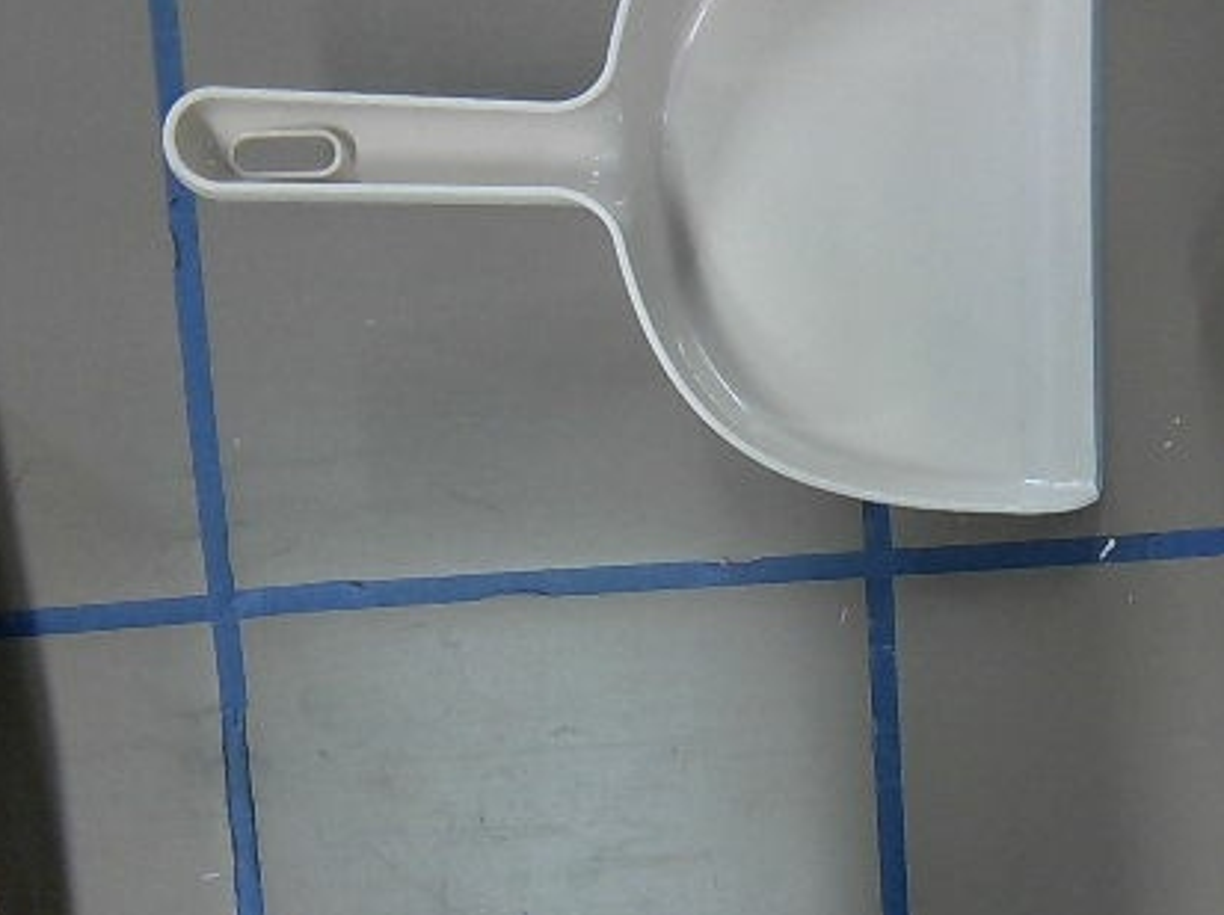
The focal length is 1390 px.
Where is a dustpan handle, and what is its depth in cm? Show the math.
Location: (288, 146)
Endpoints: (164, 143), (614, 154)
Size in pixels = √((614 − 164)² + (154 − 143)²) = 450 px
Actual size ≈ 13.1 cm
Depth = focal length × actual size ÷ size in pixels = 1390 × 13.1 ÷ 450 = 40.5 cm
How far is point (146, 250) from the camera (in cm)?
48.6
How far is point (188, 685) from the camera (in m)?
0.503
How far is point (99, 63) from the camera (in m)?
0.480
